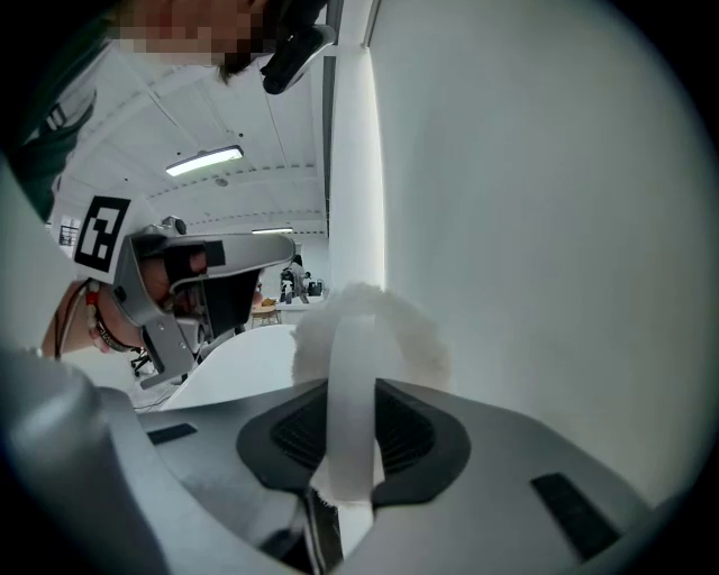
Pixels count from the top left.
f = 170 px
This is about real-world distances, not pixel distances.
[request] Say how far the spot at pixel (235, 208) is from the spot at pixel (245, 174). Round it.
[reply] 5 feet
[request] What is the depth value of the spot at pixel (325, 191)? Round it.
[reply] 9 feet
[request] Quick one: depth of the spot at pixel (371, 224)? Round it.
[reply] 2 feet
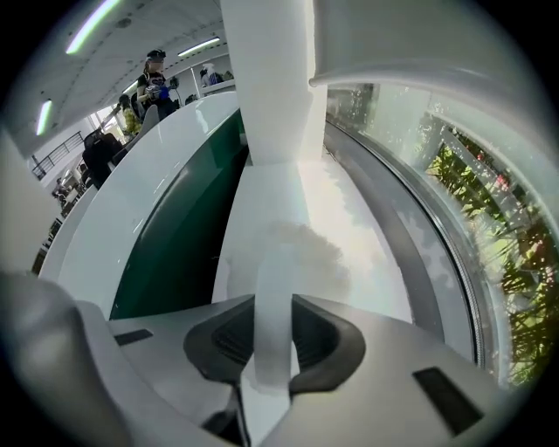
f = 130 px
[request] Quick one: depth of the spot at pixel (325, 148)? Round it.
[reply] 1 foot
